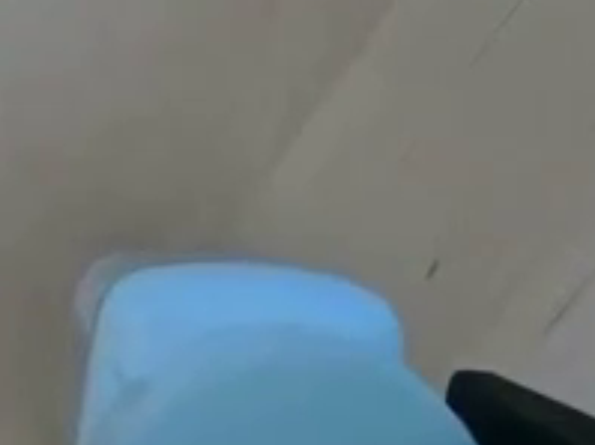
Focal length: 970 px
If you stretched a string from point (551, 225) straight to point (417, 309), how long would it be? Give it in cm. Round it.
3
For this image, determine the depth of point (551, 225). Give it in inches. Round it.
7
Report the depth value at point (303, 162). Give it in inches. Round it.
7
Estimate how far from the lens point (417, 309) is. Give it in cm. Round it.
18
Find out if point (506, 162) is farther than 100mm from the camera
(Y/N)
Y
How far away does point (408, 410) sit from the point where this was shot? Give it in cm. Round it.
9
